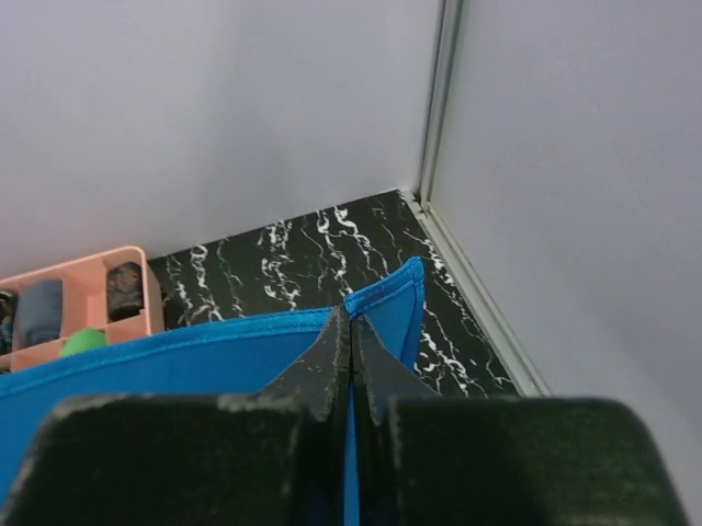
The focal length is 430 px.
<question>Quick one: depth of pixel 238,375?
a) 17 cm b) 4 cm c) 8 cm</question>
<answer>a</answer>
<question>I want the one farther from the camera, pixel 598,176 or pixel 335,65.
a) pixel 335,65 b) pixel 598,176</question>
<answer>a</answer>
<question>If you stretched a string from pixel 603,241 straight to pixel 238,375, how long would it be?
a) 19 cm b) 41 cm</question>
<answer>b</answer>
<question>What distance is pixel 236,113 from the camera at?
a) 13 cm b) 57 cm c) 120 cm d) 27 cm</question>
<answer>b</answer>
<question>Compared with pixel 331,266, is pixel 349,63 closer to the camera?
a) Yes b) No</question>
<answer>a</answer>
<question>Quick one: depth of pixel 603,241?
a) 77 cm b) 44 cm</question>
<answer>b</answer>
